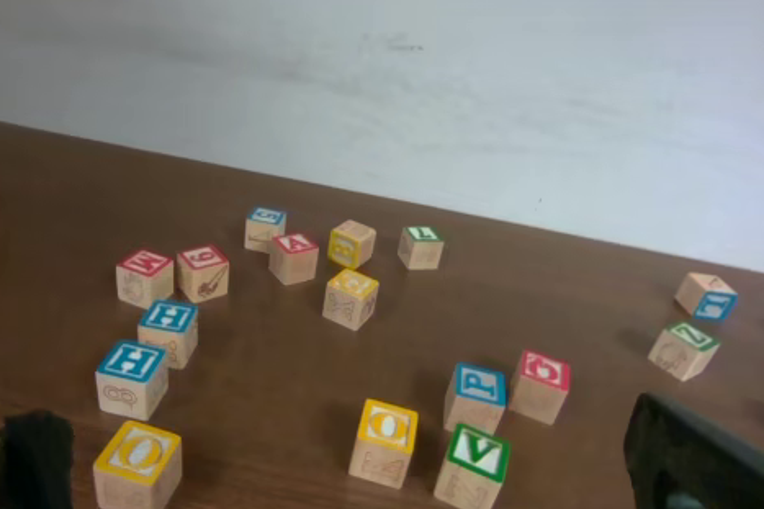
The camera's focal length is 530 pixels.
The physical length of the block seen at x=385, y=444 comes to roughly 41 millimetres.
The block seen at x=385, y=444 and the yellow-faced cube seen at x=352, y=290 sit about 140 millimetres from each other.
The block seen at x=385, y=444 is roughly 30 millimetres across.
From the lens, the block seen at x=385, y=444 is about 277 millimetres away.
